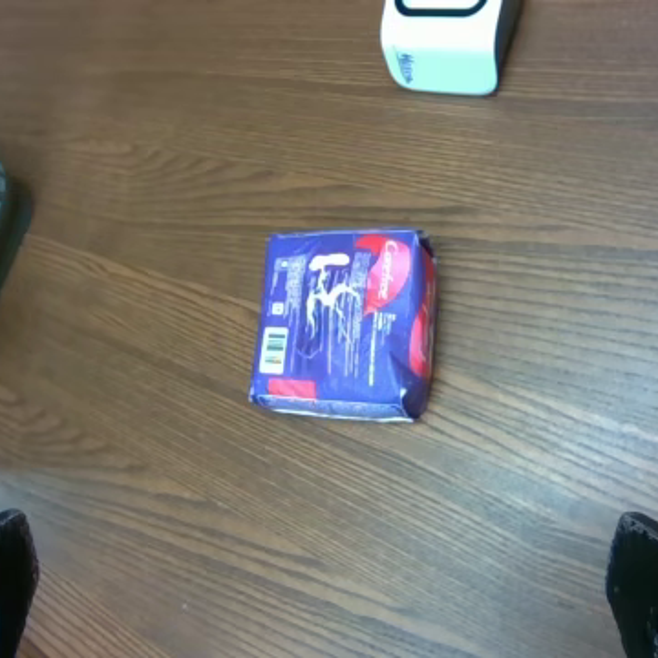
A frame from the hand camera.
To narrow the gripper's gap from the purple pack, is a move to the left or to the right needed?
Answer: right
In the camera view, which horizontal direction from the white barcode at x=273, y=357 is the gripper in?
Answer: right
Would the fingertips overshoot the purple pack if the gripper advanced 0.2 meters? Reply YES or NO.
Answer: NO
